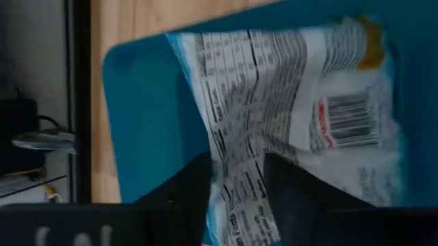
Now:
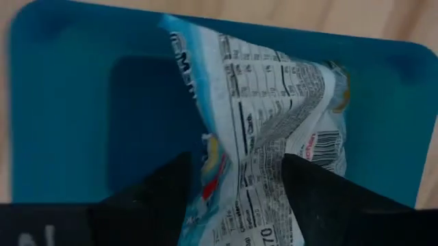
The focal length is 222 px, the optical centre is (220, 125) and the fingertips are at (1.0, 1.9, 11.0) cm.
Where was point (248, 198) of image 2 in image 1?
[257, 168]
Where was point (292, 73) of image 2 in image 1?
[264, 45]
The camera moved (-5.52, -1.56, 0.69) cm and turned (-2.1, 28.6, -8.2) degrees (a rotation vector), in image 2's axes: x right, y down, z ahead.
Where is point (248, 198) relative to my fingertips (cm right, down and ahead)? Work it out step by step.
In image 1: (257, 168)
Lens distortion: small
Without the rotation = (257, 168) rotated by (2.1, -28.6, 8.2) degrees = (137, 158)
Parallax in x = 137 - 248 = -111 px
Pixels from centre = 137 - 220 = -83 px
Depth = (focal length · move right - pixels from centre · move ahead) / parallax = (222 · (-5.52) - (-83) · 0.69) / (-111) = (-1225.44 - (-57.27)) / (-111) = -1168.17 / (-111) = 10.5 cm
Right of the camera = (x - centre x) · depth / focal length = (248 - 220) · 10.5 / 222 = 1.3 cm
Down from the camera = (y - centre y) · depth / focal length = (198 - 125) · 10.5 / 222 = 3.5 cm
Offset = (right, down, depth) - fingertips = (1.3, 3.5, 10.5) - (1.0, 1.9, 11.0) = (0.3, 1.6, -0.5) cm
Between the fingers? maybe
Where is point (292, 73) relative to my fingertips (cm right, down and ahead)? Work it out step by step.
In image 1: (264, 45)
Lens distortion: small
Without the rotation = (264, 45) rotated by (2.1, -28.6, 8.2) degrees = (163, 33)
Parallax in x = 163 - 292 = -129 px
Pixels from centre = 163 - 220 = -57 px
Depth = (focal length · move right - pixels from centre · move ahead) / parallax = (222 · (-5.52) - (-57) · 0.69) / (-129) = (-1225.44 - (-39.33)) / (-129) = -1186.11 / (-129) = 9.2 cm
Right of the camera = (x - centre x) · depth / focal length = (292 - 220) · 9.2 / 222 = 3.0 cm
Down from the camera = (y - centre y) · depth / focal length = (73 - 125) · 9.2 / 222 = -2.2 cm
Offset = (right, down, depth) - fingertips = (3.0, -2.2, 9.2) - (1.0, 1.9, 11.0) = (2.0, -4.1, -1.8) cm
Between the fingers? no
